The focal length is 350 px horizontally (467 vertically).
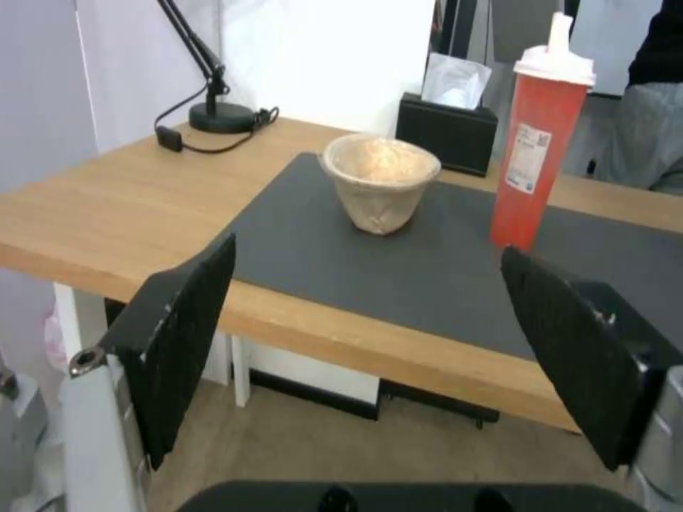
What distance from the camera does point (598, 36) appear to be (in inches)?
95.83

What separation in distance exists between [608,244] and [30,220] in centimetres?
77.0

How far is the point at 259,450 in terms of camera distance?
1133mm

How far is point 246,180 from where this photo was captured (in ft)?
1.803

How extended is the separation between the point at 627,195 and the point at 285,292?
781mm

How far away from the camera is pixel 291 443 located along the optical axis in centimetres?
116.0

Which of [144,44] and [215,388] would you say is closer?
[144,44]

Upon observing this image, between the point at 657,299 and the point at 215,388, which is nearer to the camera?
the point at 657,299

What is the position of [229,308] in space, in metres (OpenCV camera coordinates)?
(-0.103, 0.034, 0.318)

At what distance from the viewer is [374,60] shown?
84.9cm

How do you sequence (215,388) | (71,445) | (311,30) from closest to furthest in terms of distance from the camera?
(71,445)
(311,30)
(215,388)

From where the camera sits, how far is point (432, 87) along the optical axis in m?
0.737

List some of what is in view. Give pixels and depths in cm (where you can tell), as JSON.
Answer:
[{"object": "tall red cup", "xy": [537, 160], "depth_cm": 41.1}, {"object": "black tissue box", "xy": [447, 128], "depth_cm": 71.1}, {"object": "beige pulp bowl", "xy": [381, 182]}]

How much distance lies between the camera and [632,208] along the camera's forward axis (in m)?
0.663

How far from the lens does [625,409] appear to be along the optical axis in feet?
0.249

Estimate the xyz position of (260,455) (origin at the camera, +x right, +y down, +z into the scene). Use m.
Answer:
(-0.262, 0.480, 1.122)

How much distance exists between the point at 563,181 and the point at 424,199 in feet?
1.294

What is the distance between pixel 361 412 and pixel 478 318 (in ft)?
3.271
